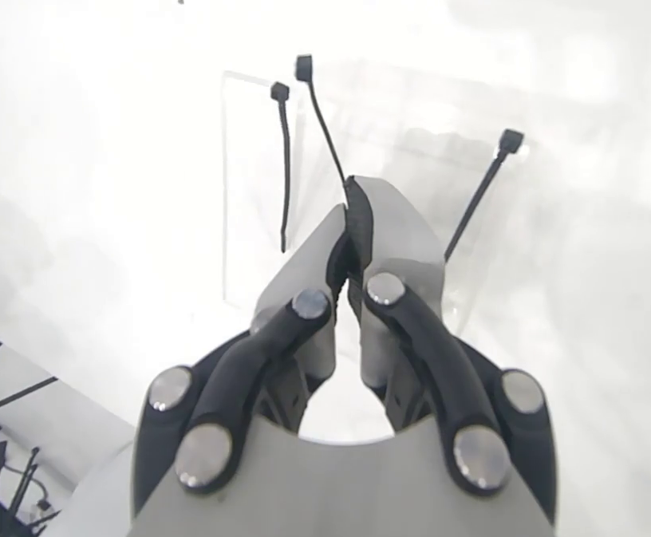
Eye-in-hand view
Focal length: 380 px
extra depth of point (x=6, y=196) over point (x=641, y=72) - 8 in
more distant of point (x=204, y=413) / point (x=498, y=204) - point (x=498, y=204)
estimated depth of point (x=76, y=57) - 7 in
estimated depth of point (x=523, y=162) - 5 in
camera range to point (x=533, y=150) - 4 in
